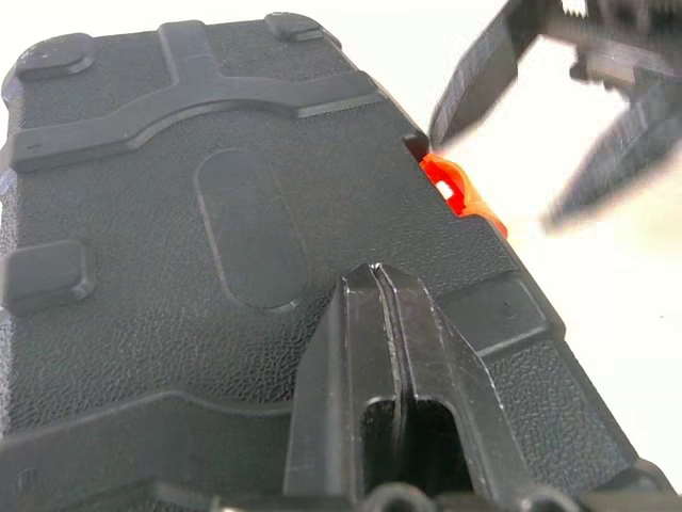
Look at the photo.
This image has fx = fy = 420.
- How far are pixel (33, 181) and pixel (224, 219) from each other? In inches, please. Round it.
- 2 inches
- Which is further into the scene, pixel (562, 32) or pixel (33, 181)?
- pixel (562, 32)
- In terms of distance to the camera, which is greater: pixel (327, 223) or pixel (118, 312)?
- pixel (327, 223)
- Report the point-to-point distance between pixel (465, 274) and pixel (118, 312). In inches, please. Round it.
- 3 inches
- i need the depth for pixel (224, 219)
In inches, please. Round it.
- 4 inches
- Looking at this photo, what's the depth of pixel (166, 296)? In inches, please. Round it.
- 4 inches
